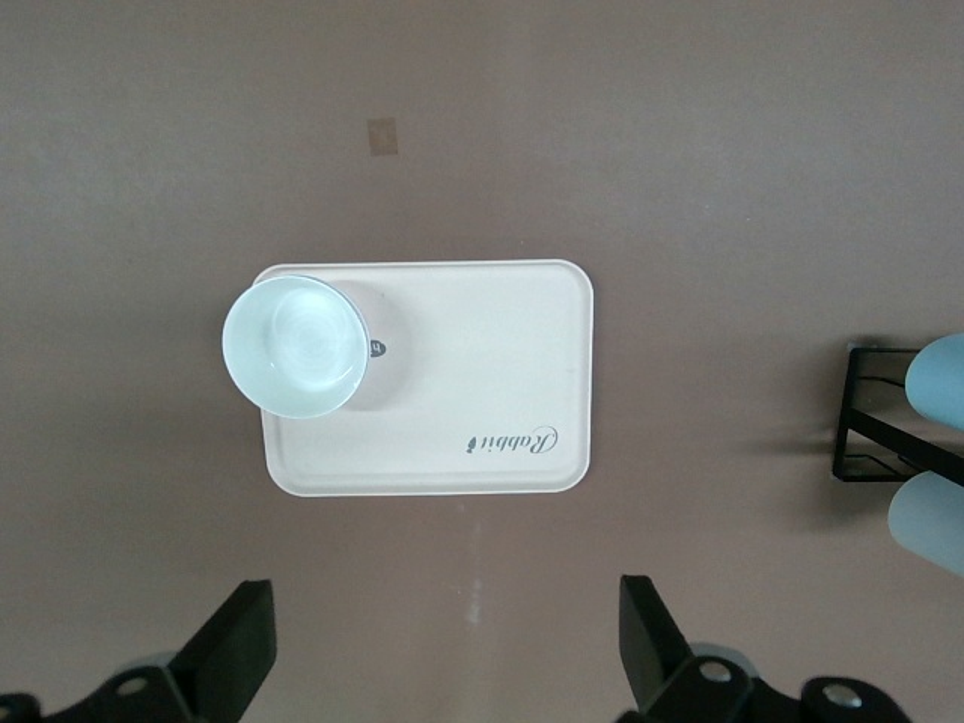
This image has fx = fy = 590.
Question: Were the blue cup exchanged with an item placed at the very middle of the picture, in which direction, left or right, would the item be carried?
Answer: right

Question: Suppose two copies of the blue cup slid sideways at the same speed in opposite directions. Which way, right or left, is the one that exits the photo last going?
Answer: left

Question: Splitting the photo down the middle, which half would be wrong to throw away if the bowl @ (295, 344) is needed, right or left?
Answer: left

